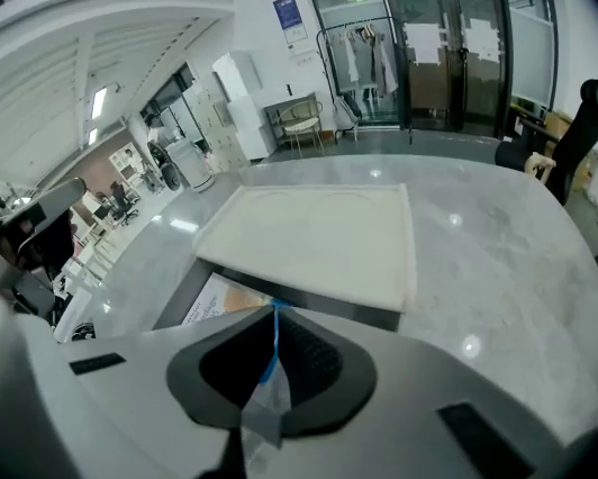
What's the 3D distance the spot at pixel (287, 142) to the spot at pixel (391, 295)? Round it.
2.9 m.
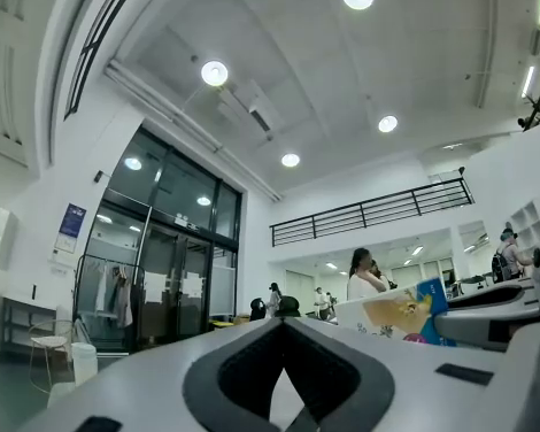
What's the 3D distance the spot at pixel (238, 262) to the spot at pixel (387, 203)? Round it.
4.2 m.
